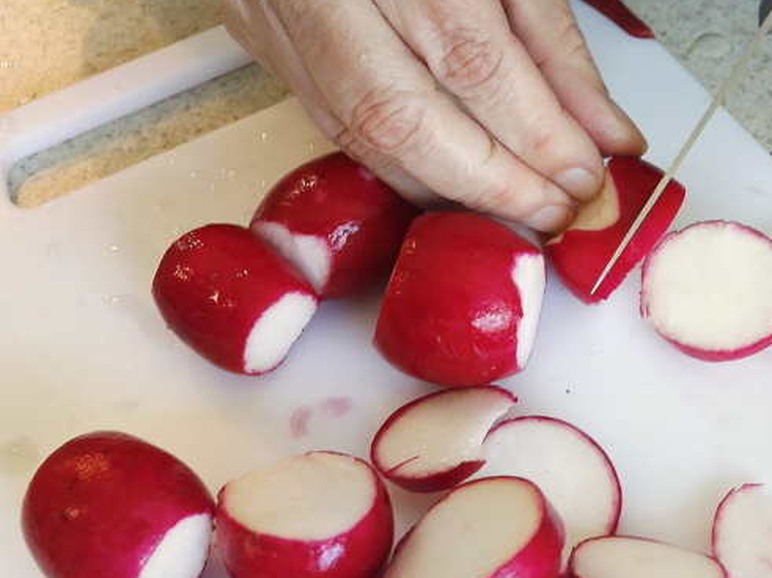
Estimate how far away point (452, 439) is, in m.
0.368
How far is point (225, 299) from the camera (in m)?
0.374
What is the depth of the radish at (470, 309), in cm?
36.9
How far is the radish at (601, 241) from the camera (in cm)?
39.4
